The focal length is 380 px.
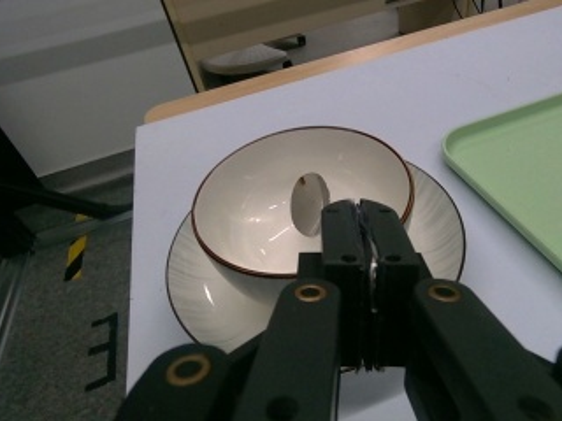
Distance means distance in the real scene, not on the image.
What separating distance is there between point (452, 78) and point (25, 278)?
132.1cm

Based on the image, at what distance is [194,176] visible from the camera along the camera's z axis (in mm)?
352

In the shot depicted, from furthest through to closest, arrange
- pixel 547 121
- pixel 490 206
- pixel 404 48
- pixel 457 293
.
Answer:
pixel 404 48 > pixel 547 121 > pixel 490 206 > pixel 457 293

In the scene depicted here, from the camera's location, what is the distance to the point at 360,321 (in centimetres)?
8.1

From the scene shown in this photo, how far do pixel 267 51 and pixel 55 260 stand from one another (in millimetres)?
1269

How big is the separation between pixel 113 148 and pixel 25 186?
34.7cm

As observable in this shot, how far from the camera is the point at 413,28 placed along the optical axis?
184.4 centimetres

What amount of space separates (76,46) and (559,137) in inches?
53.07

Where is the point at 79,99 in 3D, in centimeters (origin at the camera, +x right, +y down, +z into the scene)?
(-66.1, -37.0, 132.3)

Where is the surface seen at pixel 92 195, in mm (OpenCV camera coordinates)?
(-685, -55, 1459)

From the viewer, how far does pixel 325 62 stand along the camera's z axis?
0.531 meters

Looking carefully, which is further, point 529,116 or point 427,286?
point 529,116

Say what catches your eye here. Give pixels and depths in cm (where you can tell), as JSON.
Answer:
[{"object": "slim metal spoon", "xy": [308, 202]}, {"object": "cream ribbed ceramic plate", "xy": [208, 293], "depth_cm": 23.0}]

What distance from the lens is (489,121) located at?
311 millimetres

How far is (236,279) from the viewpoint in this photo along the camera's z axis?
0.595ft

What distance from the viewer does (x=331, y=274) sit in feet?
0.263

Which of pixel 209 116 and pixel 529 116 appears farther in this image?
pixel 209 116

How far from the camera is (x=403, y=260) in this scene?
0.258ft
